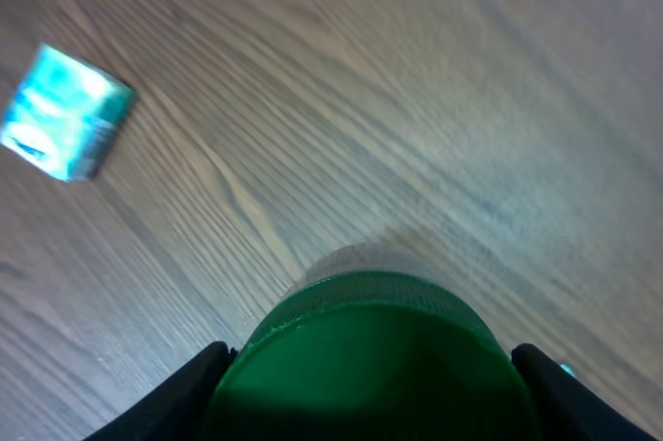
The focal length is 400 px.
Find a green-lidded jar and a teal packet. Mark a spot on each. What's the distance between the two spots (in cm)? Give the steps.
Green-lidded jar: pixel (370, 362), depth ~ 7.2 cm
Teal packet: pixel (67, 109), depth ~ 25.4 cm
Gap across the image ~ 22.4 cm
Depth gap = 25.4 - 7.2 = 18.2 cm
Total distance = sqrt(gap across the image**2 + depth gap**2) = sqrt(22.4**2 + 18.2**2) = 28.9 cm
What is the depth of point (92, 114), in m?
0.259
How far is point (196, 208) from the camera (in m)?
0.278
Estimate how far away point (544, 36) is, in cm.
26.2
